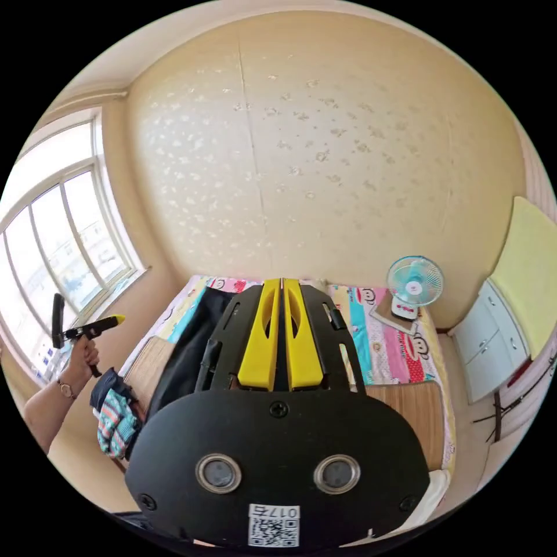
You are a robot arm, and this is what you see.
Input: Checking: how far is the spot at pixel (209, 232) from my camera right now?
Output: Approximately 130.8 cm.
Input: Give me the direct distance from the spot at pixel (384, 253) to the spot at pixel (172, 284).
Output: Approximately 216.5 cm.
Input: Depth to the spot at pixel (186, 373), please.
Output: Approximately 82.2 cm.
Input: Which one's nearer, the spot at pixel (261, 261) or the spot at pixel (346, 223)?
Output: The spot at pixel (346, 223).
